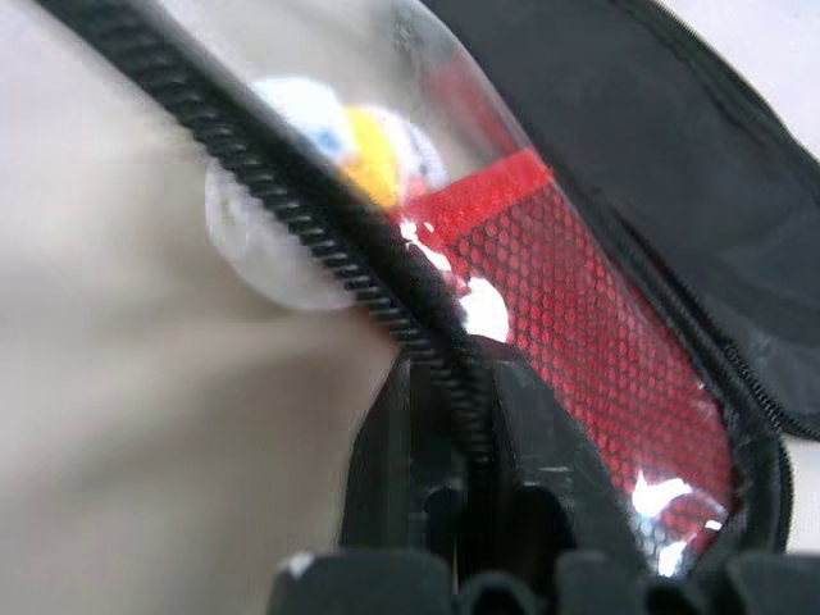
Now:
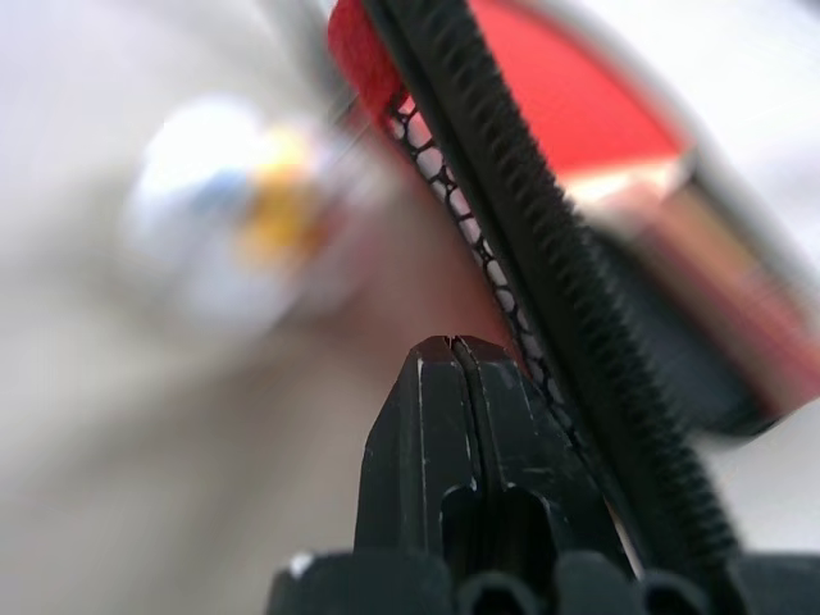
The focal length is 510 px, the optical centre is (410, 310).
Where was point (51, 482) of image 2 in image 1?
[110, 487]
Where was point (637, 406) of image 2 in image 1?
on the gripper
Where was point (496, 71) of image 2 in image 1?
moved
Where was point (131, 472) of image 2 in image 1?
[196, 475]
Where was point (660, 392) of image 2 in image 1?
on the gripper
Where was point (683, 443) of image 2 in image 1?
on the gripper
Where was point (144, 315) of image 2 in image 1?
[201, 298]
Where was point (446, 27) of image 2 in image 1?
moved
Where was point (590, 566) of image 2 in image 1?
on the gripper
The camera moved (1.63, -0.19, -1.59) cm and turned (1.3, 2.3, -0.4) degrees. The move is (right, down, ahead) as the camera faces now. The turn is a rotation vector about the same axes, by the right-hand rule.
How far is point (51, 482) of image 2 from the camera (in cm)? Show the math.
Match in image 1: (110, 487)
Lens distortion: small
Without the rotation = (110, 487) rotated by (-1.3, -2.3, 0.4) degrees = (78, 502)
Parallax in x = 78 − 51 = 27 px
Pixels from centre = 78 − 410 = -332 px
Depth = (focal length × move right − pixels from centre × move ahead) / parallax = (510 × 1.63 − (-332) × (-1.59)) / 27 = (831.3 − 527.88) / 27 = 303.42 / 27 = 11.2 cm
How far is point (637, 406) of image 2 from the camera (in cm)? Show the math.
Match in image 1: it moves with the camera, so can't triangulate
Depth by eye ≈ 7.1 cm
